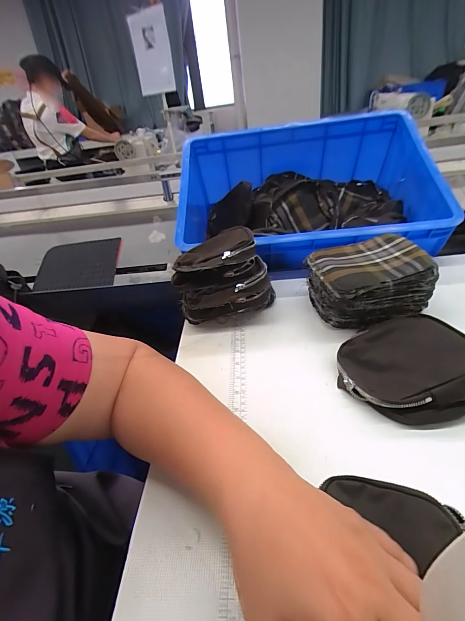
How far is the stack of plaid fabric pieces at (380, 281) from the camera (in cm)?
48.2
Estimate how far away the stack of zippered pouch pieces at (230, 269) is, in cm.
53.1
